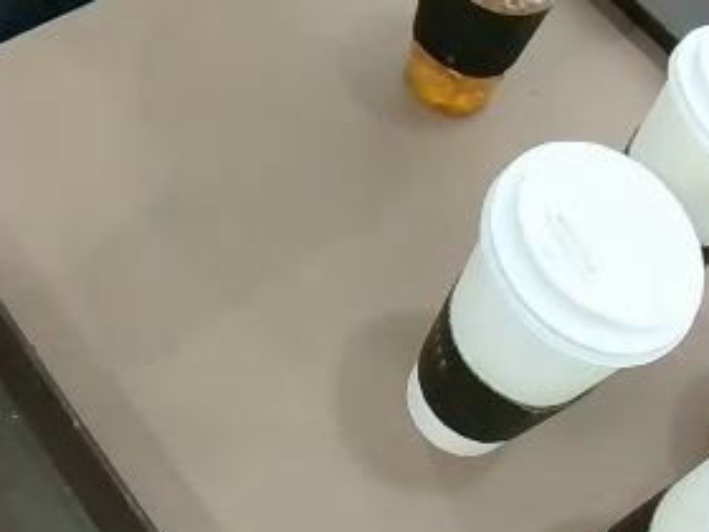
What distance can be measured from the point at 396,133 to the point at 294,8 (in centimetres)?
11.1

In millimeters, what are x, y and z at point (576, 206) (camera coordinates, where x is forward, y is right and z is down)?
(326, 81, -21)

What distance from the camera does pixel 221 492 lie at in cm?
41.9

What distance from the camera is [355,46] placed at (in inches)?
22.54

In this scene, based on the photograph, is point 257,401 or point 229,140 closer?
point 257,401

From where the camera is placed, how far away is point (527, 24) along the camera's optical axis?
0.485 meters

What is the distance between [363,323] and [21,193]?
19.6 cm

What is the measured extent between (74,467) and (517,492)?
22.0 cm

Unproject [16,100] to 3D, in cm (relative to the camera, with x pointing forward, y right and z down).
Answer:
(49.8, -19.2, -9.8)

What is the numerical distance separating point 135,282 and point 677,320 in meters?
0.269

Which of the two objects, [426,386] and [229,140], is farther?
[229,140]

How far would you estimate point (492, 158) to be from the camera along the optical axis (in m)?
0.553

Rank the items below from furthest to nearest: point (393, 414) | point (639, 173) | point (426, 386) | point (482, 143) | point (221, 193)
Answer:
point (482, 143) → point (221, 193) → point (393, 414) → point (426, 386) → point (639, 173)

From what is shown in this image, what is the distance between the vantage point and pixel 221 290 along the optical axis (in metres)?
0.469

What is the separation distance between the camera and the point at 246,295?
472 mm

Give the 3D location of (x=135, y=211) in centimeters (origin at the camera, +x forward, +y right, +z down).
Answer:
(48.1, -11.6, -3.0)

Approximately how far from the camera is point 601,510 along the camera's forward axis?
18.11 inches

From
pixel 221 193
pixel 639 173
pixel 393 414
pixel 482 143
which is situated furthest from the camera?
pixel 482 143

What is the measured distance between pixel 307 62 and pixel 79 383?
0.812 feet

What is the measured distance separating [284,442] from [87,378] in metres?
0.101

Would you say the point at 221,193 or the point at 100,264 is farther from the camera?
the point at 221,193

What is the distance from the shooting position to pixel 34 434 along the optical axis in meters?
0.406

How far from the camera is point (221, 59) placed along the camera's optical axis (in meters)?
0.545
